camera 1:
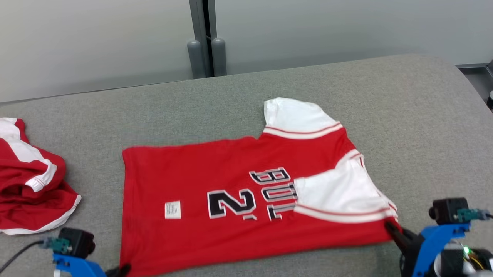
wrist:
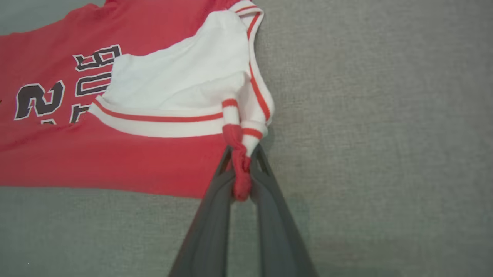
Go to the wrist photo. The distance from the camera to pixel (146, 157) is 15.2 centimeters.
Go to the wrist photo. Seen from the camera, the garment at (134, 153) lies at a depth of 15.4 centimeters.
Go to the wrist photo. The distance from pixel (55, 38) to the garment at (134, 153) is 20.9 centimeters.
